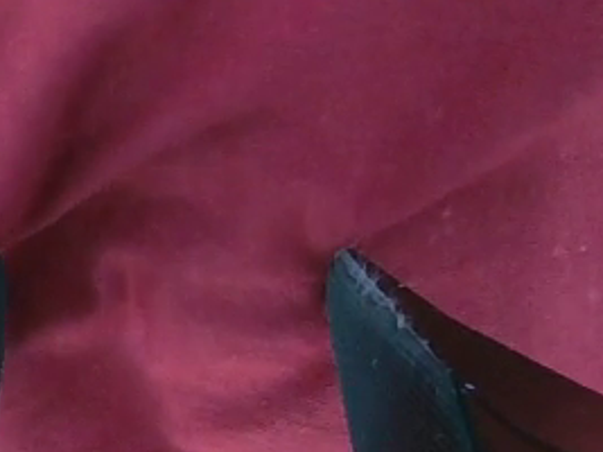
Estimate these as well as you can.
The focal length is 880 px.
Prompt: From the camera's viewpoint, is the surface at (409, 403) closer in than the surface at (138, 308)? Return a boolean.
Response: true

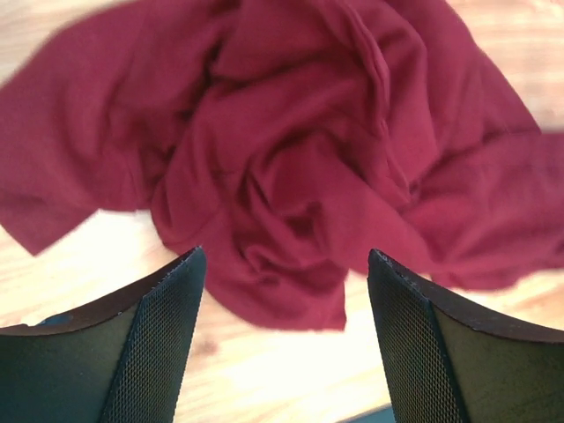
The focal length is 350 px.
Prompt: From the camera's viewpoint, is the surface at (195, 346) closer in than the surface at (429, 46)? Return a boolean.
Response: false

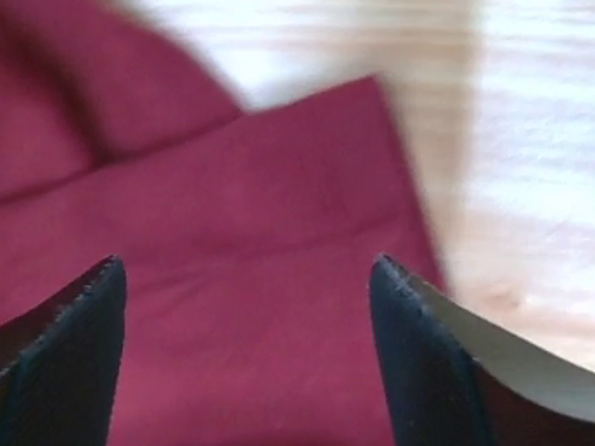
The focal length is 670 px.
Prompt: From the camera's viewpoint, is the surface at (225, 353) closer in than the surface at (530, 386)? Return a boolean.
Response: false

